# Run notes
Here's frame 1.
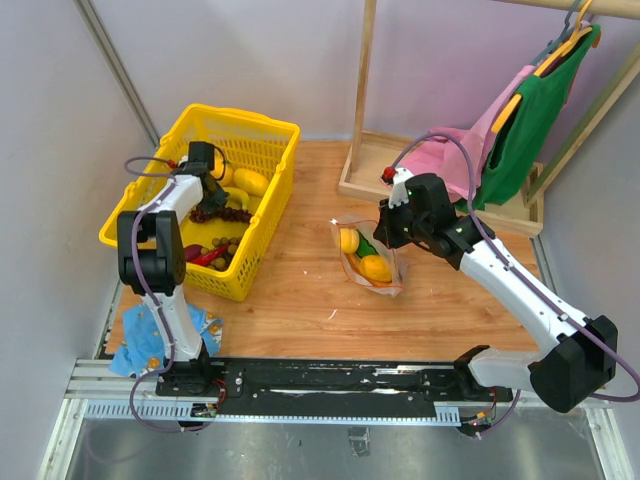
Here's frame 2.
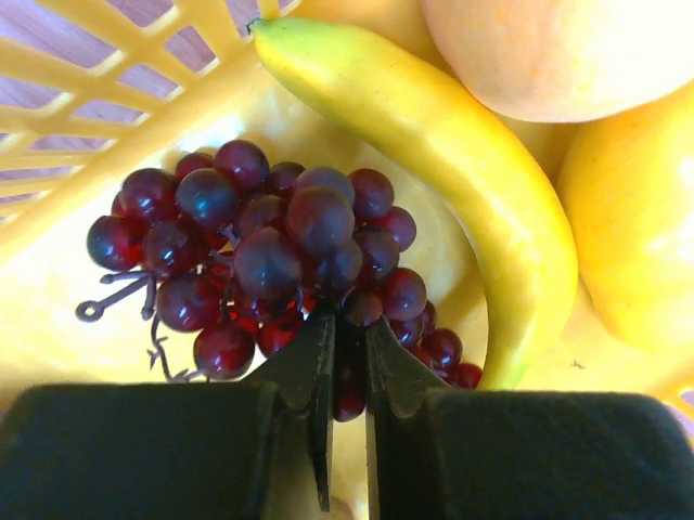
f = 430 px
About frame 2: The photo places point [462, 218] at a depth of 15.0 cm.
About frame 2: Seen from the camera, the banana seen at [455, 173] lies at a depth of 14.0 cm.
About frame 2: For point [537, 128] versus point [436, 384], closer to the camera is point [436, 384].
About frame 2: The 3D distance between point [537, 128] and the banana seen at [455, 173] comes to 5.1 cm.
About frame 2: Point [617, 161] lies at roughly 13.8 cm from the camera.
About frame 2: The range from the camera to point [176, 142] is 15.2 cm.
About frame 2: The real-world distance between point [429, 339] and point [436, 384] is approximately 8.2 cm.
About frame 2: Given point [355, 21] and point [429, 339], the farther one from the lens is point [429, 339].
